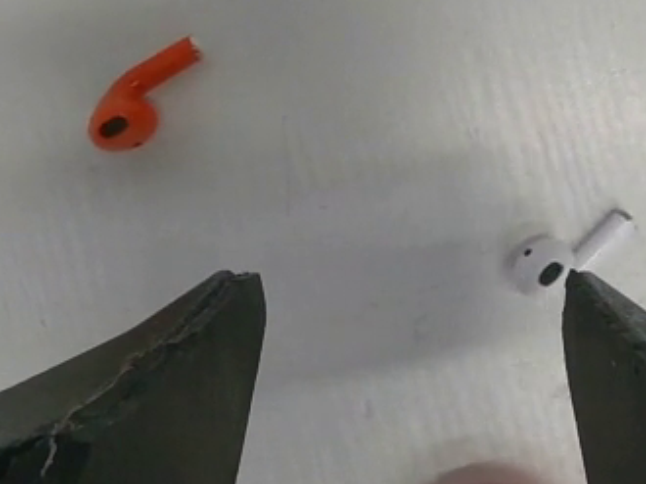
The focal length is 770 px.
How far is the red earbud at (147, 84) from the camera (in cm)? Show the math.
Physical size ≈ 3.0 cm
Edges: (104, 150), (176, 41)
Size in pixels = √((176 − 104)² + (150 − 41)²) = 131 px
Distance from the camera = focal length × physical size / size in pixels = 770 × 3.0 / 131 = 17.6 cm
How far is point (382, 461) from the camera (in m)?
0.192
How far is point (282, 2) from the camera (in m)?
0.180
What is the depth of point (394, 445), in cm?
19.2
